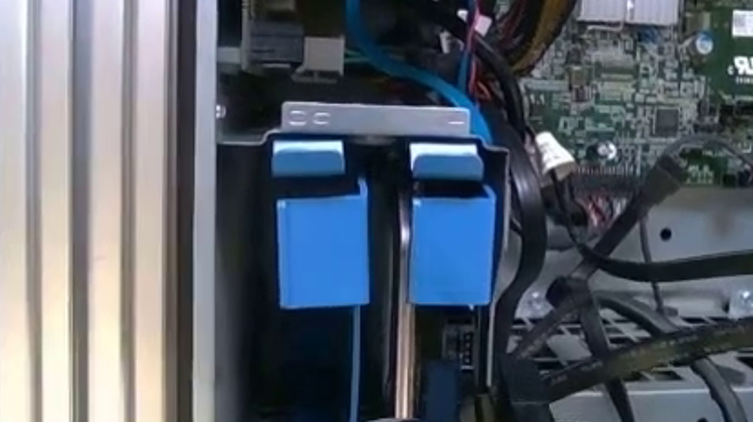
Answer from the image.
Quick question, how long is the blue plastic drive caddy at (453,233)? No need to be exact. 39 mm.
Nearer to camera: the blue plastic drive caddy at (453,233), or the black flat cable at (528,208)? The blue plastic drive caddy.
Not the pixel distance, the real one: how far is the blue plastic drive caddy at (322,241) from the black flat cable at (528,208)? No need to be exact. 67 mm.
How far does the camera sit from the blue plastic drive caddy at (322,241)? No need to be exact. 167 mm.
